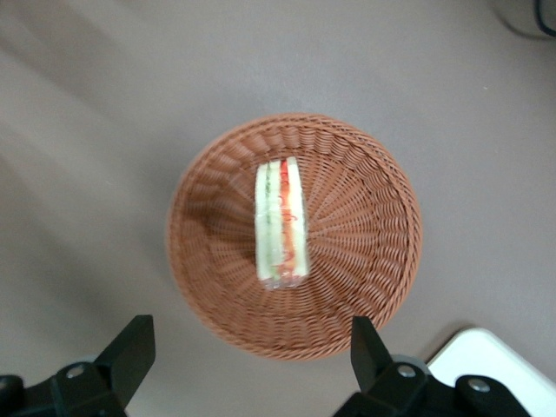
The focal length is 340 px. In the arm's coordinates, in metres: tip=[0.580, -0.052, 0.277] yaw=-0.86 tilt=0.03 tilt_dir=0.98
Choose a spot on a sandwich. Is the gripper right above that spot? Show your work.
Sandwich: at (281, 222)
Going straight down, the gripper lands at: (268, 241)
Error right in the picture ≈ 0.014 m
Error up in the picture ≈ 0.016 m
Picture right, in the arm's axes = (cos(yaw), sin(yaw)) = (cos(-0.86), sin(-0.86)) = (0.652, -0.758)
Picture up, in the arm's axes = (-sin(yaw), cos(yaw)) = (0.758, 0.652)
Move = error right × picture right + error up × picture up = 0.014 × (0.652, -0.758) + 0.016 × (0.758, 0.652) = (0.021, 0.000) m
New position = tip + move = (0.580, -0.052) + (0.021, 0.000) = (0.601, -0.052) m
Distance to move = √(0.021² + 0.000²) = 0.021 m
Lined up (within 0.02 m)? 0.021 ≥ 0.02, so no
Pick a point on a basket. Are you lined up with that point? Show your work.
Basket: at (365, 226)
Going straight down, the gripper lands at: (268, 241)
Error right in the picture ≈ 0.119 m
Error up in the picture ≈ -0.003 m
Picture right, in the arm's axes = (cos(yaw), sin(yaw)) = (cos(-0.86), sin(-0.86)) = (0.652, -0.758)
Picture up, in the arm's axes = (-sin(yaw), cos(yaw)) = (0.758, 0.652)
Move = error right × picture right + error up × picture up = 0.119 × (0.652, -0.758) + (-0.003) × (0.758, 0.652) = (0.075, -0.092) m
New position = tip + move = (0.580, -0.052) + (0.075, -0.092) = (0.655, -0.144) m
Distance to move = √(0.075² + (-0.092)²) = 0.119 m
Lined up (within 0.02 m)? 0.119 ≥ 0.02, so no
